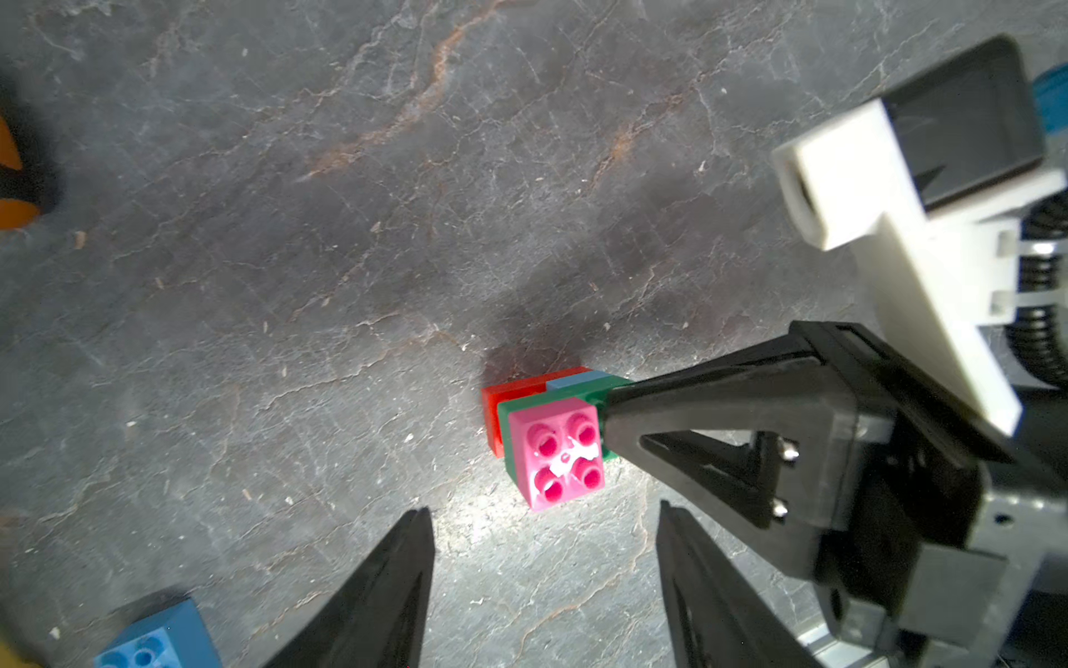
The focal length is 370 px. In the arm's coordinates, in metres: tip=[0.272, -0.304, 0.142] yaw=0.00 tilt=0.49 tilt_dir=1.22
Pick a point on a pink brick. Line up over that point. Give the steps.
Pink brick: pixel (554, 430)
Spot straight below the gripper: (514, 456)
Offset right in the image ≈ 0.016 m
Offset up in the image ≈ 0.011 m
Image right, in the arm's axes = (cos(yaw), sin(yaw)) = (cos(0.00), sin(0.00)) = (1.000, 0.000)
Image up, in the arm's axes = (-sin(yaw), cos(yaw)) = (0.000, 1.000)
Move = offset right · image right + offset up · image up = 0.016 · (1.000, 0.000) + 0.011 · (0.000, 1.000) = (0.016, 0.011) m
New position = tip + move = (0.272, -0.304) + (0.016, 0.011) = (0.288, -0.293) m
Distance to move = √(0.016² + 0.011²) = 0.019 m
Lined up already (within 0.02 m)? 0.019 < 0.02, so yes
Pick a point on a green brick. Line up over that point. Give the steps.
Green brick: pixel (591, 391)
Spot straight below the gripper: (514, 456)
Offset right in the image ≈ 0.038 m
Offset up in the image ≈ 0.021 m
Image right, in the arm's axes = (cos(yaw), sin(yaw)) = (cos(0.00), sin(0.00)) = (1.000, 0.000)
Image up, in the arm's axes = (-sin(yaw), cos(yaw)) = (0.000, 1.000)
Move = offset right · image right + offset up · image up = 0.038 · (1.000, 0.000) + 0.021 · (0.000, 1.000) = (0.038, 0.021) m
New position = tip + move = (0.272, -0.304) + (0.038, 0.021) = (0.310, -0.283) m
Distance to move = √(0.038² + 0.021²) = 0.043 m
Lined up already (within 0.02 m)? 0.043 ≥ 0.02, so no
